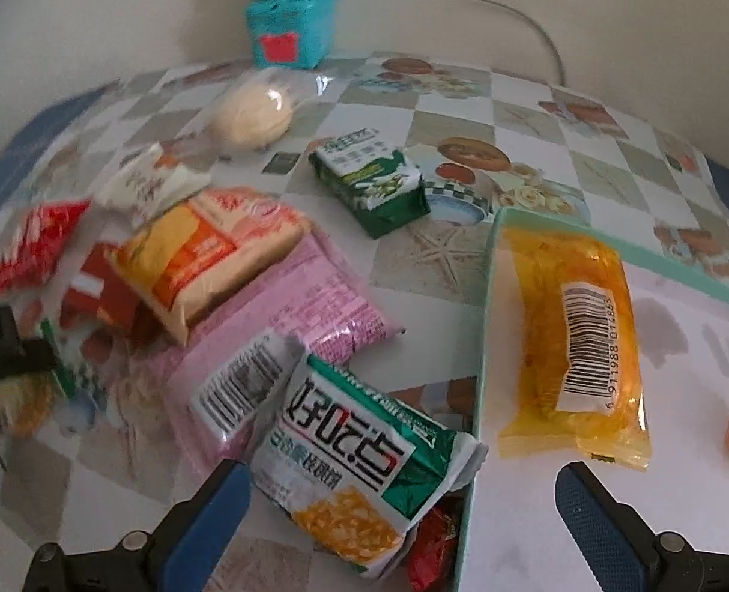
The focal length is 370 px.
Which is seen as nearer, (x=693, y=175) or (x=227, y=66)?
(x=693, y=175)

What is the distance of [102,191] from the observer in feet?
0.724

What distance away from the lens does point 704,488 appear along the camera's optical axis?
11.3 centimetres

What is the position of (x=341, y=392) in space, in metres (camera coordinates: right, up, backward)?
(-0.007, -0.029, -0.108)

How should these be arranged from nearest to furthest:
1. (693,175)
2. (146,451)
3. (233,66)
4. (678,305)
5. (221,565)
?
(221,565) < (146,451) < (678,305) < (693,175) < (233,66)

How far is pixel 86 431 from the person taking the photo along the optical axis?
140 millimetres

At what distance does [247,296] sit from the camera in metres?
0.138

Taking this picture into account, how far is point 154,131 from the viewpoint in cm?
28.8

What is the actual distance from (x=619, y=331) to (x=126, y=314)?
0.214 meters

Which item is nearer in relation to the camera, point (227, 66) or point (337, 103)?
point (337, 103)

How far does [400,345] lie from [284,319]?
5.7 cm

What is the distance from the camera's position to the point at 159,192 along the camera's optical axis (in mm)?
204

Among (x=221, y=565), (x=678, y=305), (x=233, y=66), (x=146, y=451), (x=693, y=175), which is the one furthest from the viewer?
(x=233, y=66)

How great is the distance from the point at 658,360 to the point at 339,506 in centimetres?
18.4

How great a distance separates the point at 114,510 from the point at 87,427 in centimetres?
4.6

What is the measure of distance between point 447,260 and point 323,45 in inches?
12.52

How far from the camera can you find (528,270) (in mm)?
156

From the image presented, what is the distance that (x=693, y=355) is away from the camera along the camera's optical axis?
157mm

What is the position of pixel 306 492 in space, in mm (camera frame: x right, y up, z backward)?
(-20, -62, -105)

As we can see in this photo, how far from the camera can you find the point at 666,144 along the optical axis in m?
0.294

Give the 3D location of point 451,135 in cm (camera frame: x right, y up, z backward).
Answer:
(6.3, 12.6, -26.1)

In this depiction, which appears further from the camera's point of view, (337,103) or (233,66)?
(233,66)
